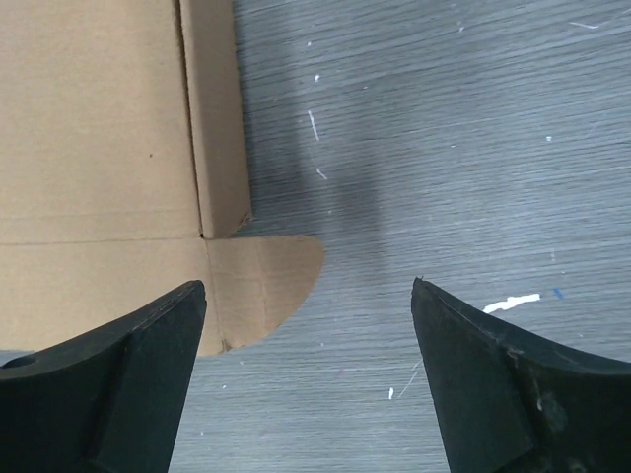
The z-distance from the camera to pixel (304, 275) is 180mm.
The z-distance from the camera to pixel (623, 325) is 215mm.
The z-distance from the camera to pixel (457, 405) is 105mm.
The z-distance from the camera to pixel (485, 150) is 204mm.
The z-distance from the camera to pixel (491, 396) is 85mm.
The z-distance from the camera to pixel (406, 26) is 195mm.
